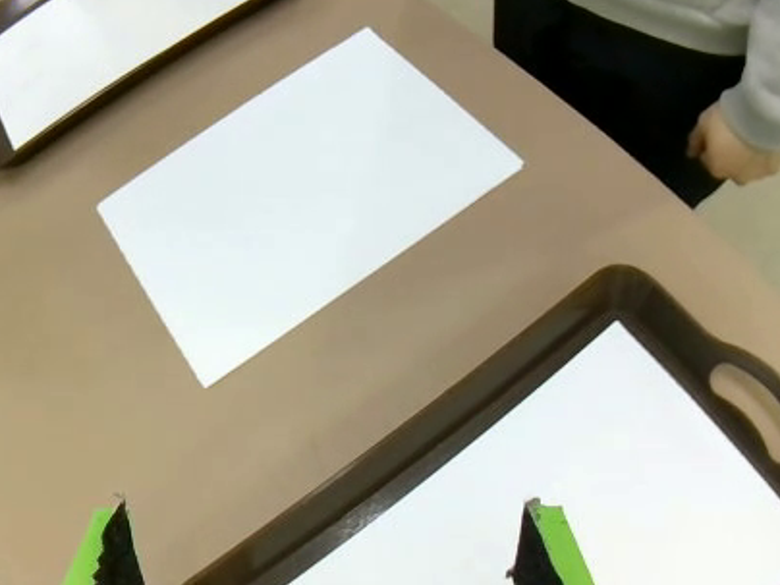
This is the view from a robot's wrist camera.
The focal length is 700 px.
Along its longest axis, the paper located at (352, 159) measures 11.6 inches.
